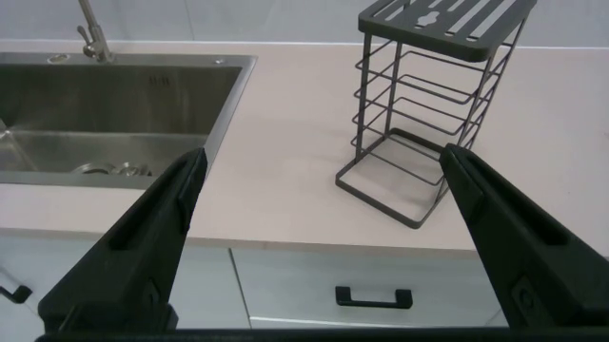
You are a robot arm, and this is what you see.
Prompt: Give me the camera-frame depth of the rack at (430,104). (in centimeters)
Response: Around 45.7 cm.

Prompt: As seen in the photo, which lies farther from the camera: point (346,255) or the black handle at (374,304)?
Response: The black handle at (374,304).

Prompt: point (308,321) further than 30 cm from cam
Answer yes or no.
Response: Yes.

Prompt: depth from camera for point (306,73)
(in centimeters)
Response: Around 54.4 cm.

